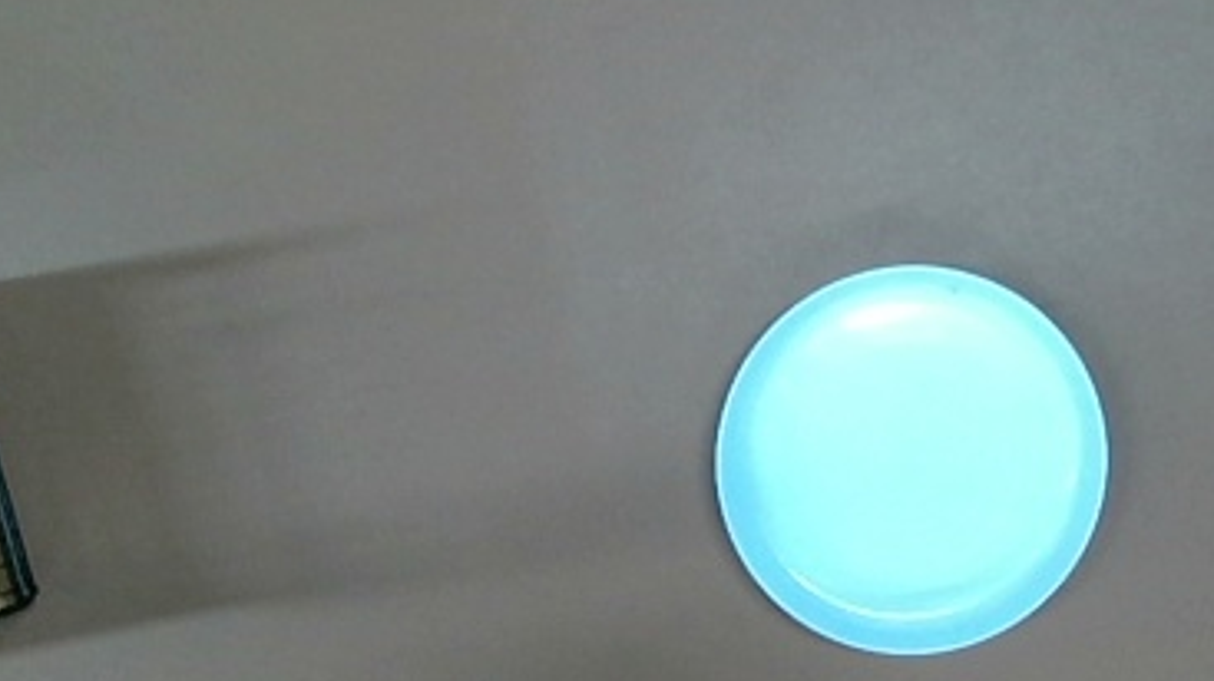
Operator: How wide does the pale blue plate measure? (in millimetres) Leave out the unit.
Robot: 187
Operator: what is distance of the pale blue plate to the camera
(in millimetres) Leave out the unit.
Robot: 614
